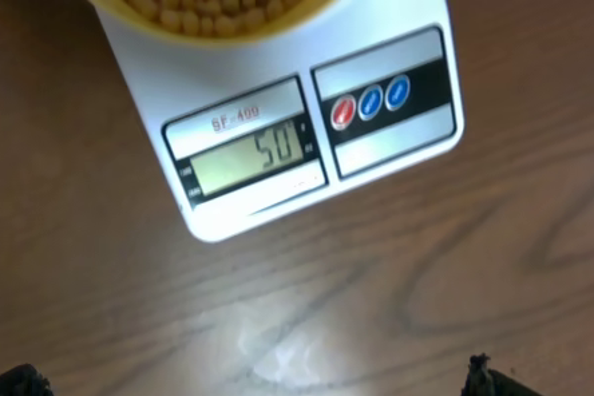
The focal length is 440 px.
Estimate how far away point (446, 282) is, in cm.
25.9
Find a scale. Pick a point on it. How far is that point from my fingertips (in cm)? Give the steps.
Where the fingertips would meet: pixel (254, 395), depth ≈ 9.5 cm
Scale: pixel (286, 118), depth ≈ 20.3 cm
Ahead = object depth − fingertip depth = 20.3 − 9.5 = 10.8 cm
Right of the fingertips ≈ 1.4 cm
Down from the fingertips ≈ -9.1 cm
Total distance = √(ahead² + right² + down²) = √(10.8² + 1.4² + (-9.1)²) = 14.2 cm
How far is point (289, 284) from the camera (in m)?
0.243
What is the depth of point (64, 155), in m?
0.210
